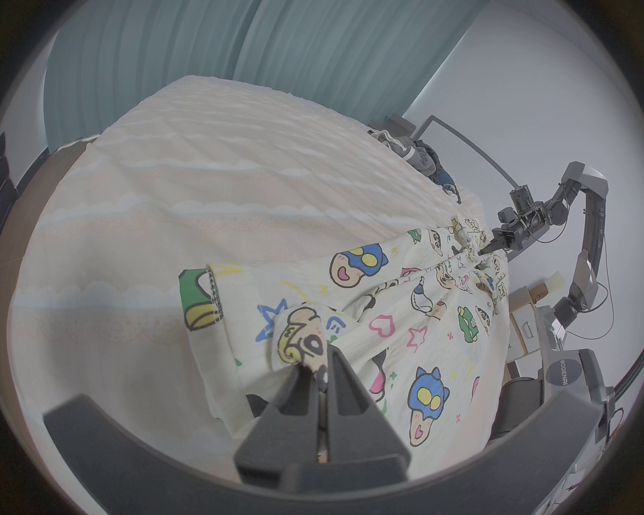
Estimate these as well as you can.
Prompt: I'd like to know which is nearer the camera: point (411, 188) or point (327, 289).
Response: point (327, 289)

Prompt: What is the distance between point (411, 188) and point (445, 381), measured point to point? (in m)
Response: 0.459

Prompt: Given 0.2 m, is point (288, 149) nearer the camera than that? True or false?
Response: false

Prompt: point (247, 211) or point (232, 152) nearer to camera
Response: point (247, 211)

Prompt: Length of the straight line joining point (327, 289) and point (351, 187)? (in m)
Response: 0.181

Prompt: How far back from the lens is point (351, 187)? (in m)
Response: 0.249

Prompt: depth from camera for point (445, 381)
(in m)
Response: 0.104

